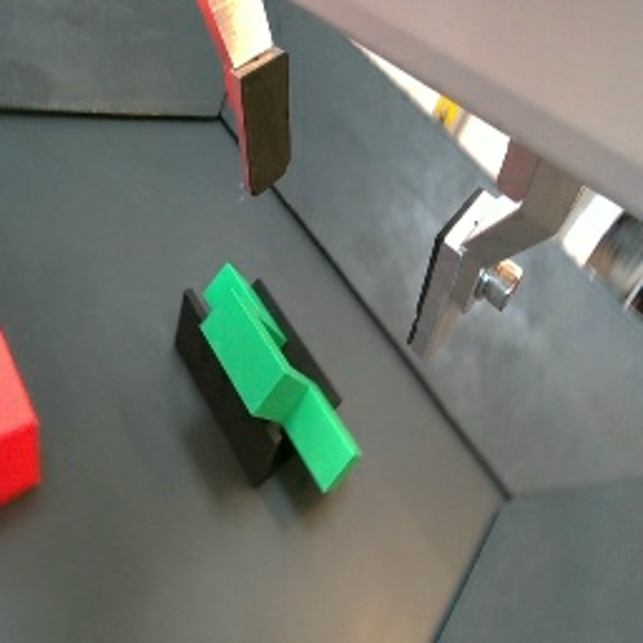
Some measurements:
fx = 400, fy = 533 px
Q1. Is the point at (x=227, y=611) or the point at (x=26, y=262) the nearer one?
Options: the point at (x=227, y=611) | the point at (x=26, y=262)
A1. the point at (x=227, y=611)

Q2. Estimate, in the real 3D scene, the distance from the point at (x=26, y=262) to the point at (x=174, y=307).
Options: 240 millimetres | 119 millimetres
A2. 119 millimetres

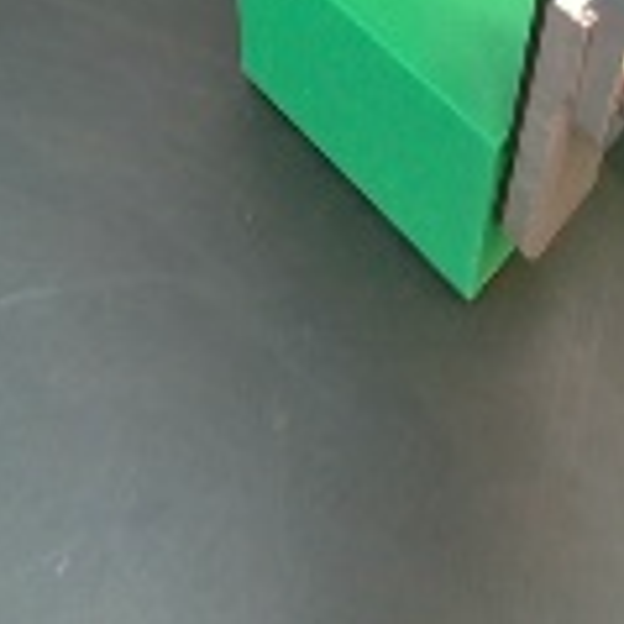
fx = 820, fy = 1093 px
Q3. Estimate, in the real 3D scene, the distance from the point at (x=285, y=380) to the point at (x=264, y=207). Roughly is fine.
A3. 28 millimetres

